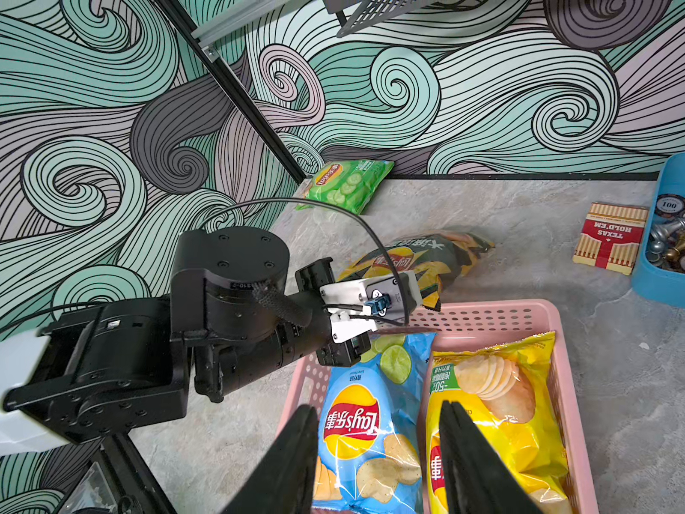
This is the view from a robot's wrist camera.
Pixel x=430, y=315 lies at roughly 39 cm from the camera.
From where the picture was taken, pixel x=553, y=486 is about 24 cm away.
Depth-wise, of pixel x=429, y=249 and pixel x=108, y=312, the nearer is pixel x=108, y=312.
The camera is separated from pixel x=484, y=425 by 28 cm.
